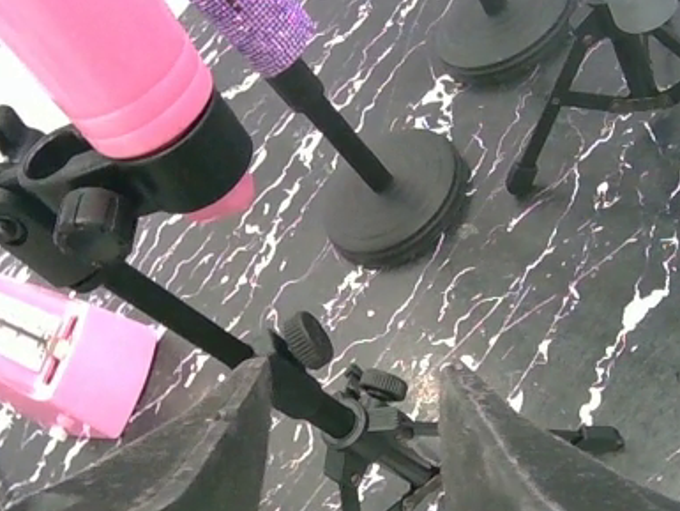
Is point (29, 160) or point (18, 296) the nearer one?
point (29, 160)
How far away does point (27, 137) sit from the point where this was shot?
about 193 millimetres
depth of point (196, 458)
about 89 millimetres
